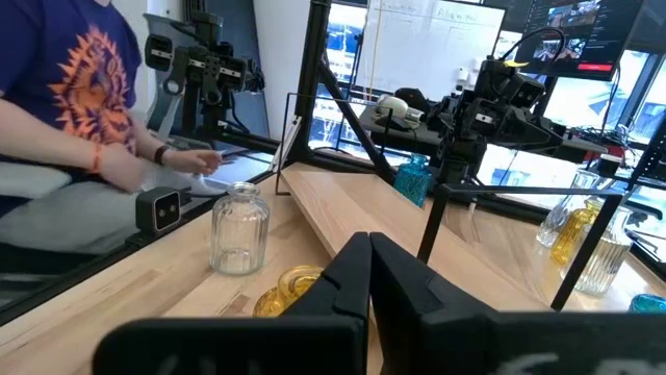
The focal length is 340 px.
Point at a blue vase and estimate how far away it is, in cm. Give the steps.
Position in the image: (414, 176)
Edge pixels: (398, 174), (428, 183)
Size in the image = sqrt((428 - 398)^2 + (183 - 174)^2) = 31 px
Actual size: about 6.0 cm
Depth = focal length * actual size / size in the image = 340 * 6.0 / 31 = 65.8 cm
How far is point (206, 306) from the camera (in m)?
0.328
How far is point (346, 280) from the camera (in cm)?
7.1
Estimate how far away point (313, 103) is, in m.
0.781
